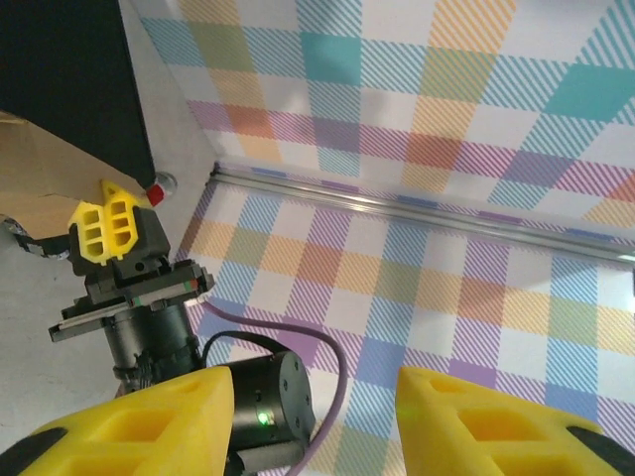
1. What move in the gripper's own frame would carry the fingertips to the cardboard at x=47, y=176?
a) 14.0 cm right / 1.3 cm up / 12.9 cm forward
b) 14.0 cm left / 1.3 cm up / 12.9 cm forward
b
